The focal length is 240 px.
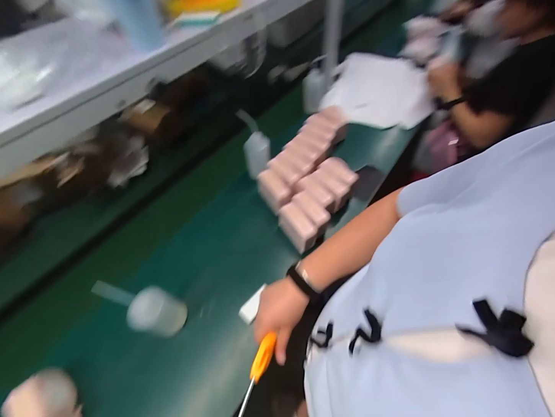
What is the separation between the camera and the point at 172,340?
620mm

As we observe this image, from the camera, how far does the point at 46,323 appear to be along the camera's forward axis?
0.762 metres

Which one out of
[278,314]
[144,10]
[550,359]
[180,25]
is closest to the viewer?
[550,359]

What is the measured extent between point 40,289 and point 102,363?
406mm

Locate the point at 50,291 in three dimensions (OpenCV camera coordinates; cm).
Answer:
(-73.5, 26.7, 77.9)

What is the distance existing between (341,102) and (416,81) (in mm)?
365

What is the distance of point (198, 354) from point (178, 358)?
4.8 cm

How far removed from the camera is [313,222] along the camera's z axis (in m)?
0.653

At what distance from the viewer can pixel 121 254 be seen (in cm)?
87.8

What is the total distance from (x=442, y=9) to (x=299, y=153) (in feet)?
4.407

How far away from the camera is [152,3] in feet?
1.470

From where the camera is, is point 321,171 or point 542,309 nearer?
point 542,309

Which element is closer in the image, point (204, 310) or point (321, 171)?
point (204, 310)

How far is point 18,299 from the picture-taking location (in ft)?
2.409

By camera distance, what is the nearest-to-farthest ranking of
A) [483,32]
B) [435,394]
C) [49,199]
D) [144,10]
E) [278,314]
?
[435,394]
[278,314]
[144,10]
[49,199]
[483,32]

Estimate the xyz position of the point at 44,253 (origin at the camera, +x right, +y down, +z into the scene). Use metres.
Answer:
(-0.815, 0.156, 0.841)

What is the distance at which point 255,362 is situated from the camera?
14.88 inches

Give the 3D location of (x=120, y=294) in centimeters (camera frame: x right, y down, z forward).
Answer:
(-29.2, 16.0, 44.8)

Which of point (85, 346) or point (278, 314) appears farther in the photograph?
point (85, 346)

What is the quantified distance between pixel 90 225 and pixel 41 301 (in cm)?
27.2

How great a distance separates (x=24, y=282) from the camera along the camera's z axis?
0.813 metres

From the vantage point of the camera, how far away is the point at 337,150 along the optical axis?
0.926 meters

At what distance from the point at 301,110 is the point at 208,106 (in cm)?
44.9
